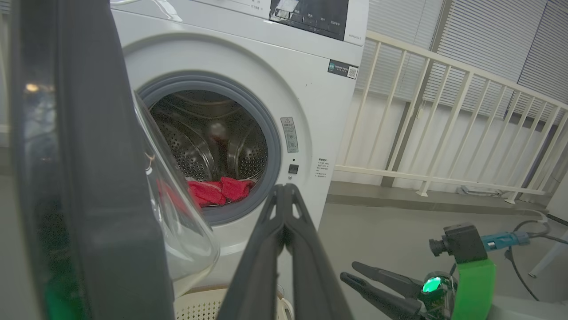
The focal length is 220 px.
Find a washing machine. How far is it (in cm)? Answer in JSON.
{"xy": [243, 65], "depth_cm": 40.4}
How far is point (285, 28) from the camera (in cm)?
38.6
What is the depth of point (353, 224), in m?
1.28
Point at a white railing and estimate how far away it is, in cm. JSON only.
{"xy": [511, 165], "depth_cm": 168.3}
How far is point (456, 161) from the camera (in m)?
1.54
